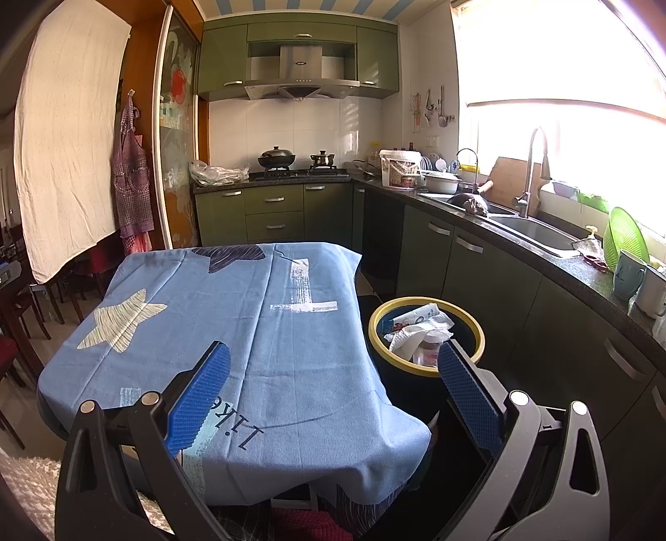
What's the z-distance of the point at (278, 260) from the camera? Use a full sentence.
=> The point at (278, 260) sits 59.9 centimetres from the camera.
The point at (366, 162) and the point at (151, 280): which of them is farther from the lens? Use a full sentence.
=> Between the point at (366, 162) and the point at (151, 280), the greater distance from the camera belongs to the point at (366, 162).
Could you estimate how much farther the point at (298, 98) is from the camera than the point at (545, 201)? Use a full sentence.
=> From the camera, the point at (298, 98) is more distant than the point at (545, 201) by 105.7 centimetres.
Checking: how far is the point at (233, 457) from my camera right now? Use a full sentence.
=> In this image, the depth of the point at (233, 457) is roughly 19.3 centimetres.
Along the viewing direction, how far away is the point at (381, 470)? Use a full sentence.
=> The point at (381, 470) has a depth from the camera of 21.0 centimetres.
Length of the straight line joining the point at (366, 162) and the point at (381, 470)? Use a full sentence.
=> distance from the point at (366, 162) to the point at (381, 470) is roughly 249.6 centimetres
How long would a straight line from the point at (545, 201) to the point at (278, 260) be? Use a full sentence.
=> The point at (545, 201) and the point at (278, 260) are 112.8 centimetres apart.
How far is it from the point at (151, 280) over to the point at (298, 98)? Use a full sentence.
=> Between the point at (151, 280) and the point at (298, 98), the distance is 206.2 centimetres.
